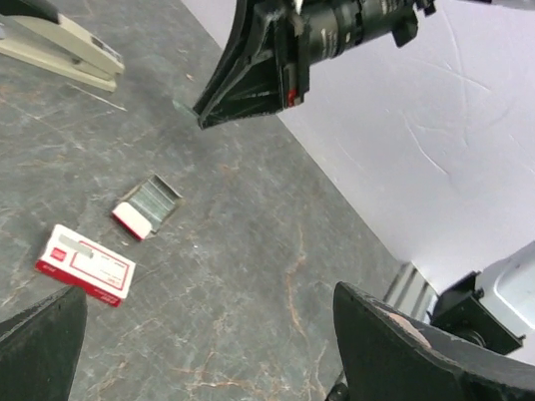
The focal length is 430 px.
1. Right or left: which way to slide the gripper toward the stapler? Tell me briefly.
With the gripper as reference, the stapler sits to the left.
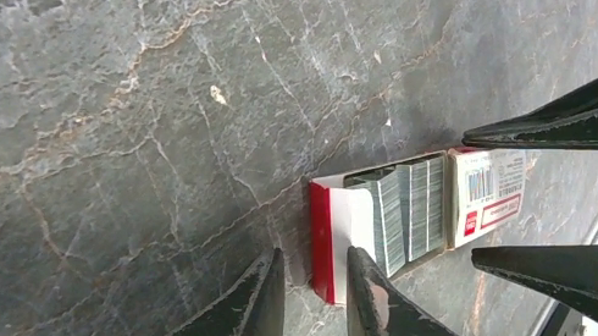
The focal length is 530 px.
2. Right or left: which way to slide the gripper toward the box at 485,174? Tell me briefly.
With the gripper as reference, the box at 485,174 sits to the right.
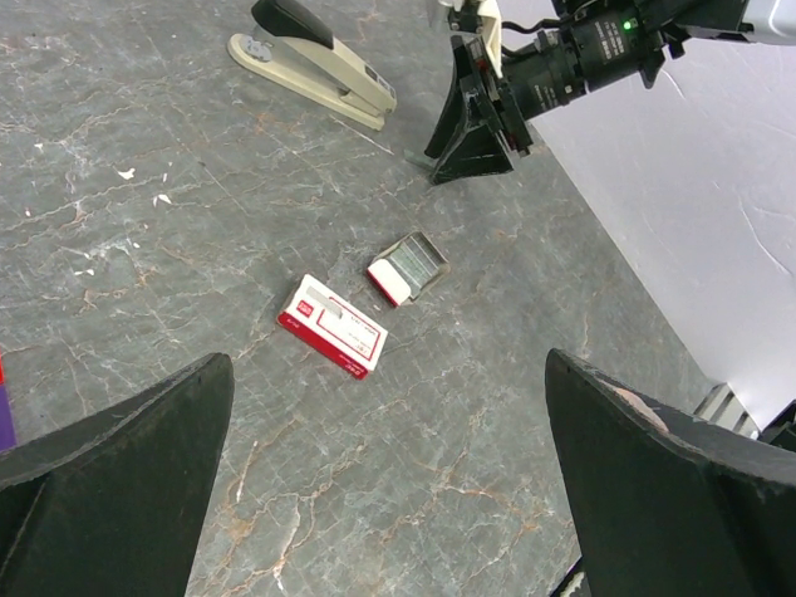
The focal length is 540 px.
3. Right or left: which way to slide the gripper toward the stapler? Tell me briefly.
With the gripper as reference, the stapler sits to the left.
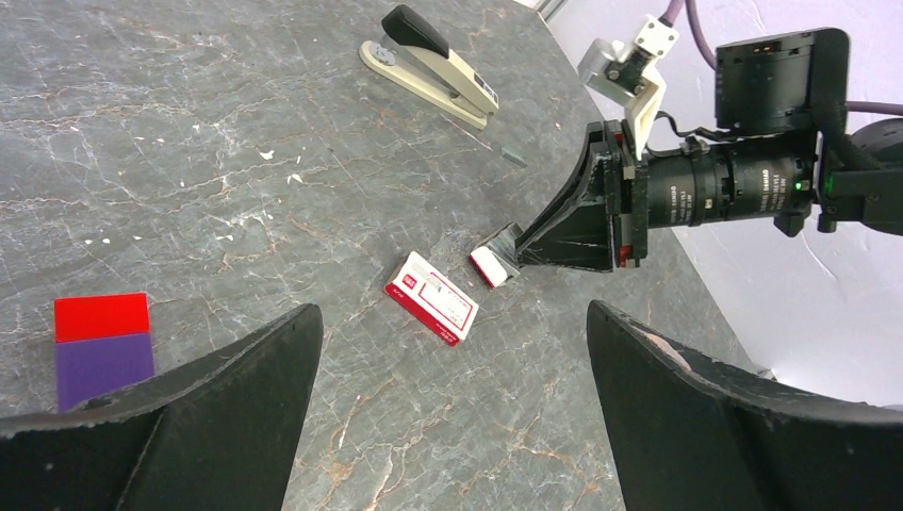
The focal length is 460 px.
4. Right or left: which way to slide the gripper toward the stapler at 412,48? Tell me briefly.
With the gripper as reference, the stapler at 412,48 sits to the left.
